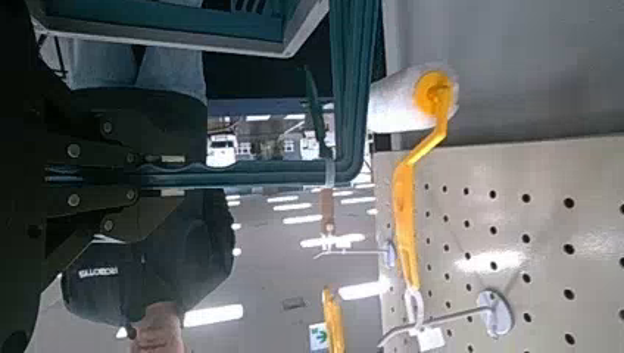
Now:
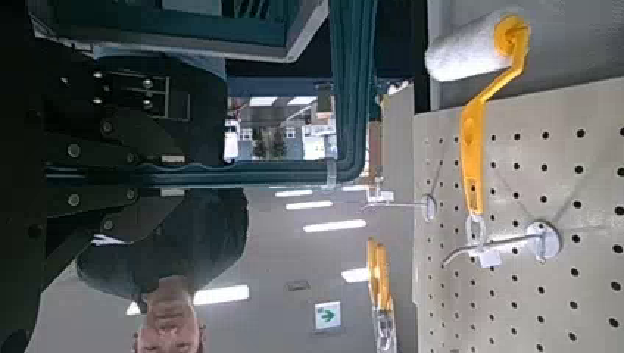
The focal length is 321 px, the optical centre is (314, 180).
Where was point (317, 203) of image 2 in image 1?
[314, 217]
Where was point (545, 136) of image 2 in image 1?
[492, 194]
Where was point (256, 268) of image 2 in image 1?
[252, 284]
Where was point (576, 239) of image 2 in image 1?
[527, 317]
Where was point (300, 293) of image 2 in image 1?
[296, 312]
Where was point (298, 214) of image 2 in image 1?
[295, 228]
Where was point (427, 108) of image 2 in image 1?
[388, 146]
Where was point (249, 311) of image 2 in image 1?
[243, 332]
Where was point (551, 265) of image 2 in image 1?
[504, 342]
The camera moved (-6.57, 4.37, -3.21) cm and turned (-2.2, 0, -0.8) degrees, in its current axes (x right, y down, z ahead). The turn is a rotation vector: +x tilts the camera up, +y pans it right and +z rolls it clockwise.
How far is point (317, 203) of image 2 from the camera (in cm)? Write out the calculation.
Same point in image 1: (314, 217)
Lens distortion: small
Corrected for the turn = (314, 217) rotated by (2.2, 0, 0.8) degrees = (314, 205)
Shift in x = 314 − 317 = -3 px, too small to triangulate
Estimated depth ≈ 447.5 cm
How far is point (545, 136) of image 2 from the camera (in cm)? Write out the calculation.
Same point in image 1: (492, 194)
Lens distortion: small
Corrected for the turn = (492, 194) rotated by (2.2, 0, 0.8) degrees = (492, 184)
Shift in x = 492 − 545 = -53 px
Pixels from centre = 492 − 314 = 178 px
Depth = (focal length × move right − pixels from centre × move ahead) / shift = (321 × (-6.57) − 178 × (-3.21)) / (-53) = (-2108.97 − (-571.38)) / (-53) = -1537.59 / (-53) = 29.0 cm
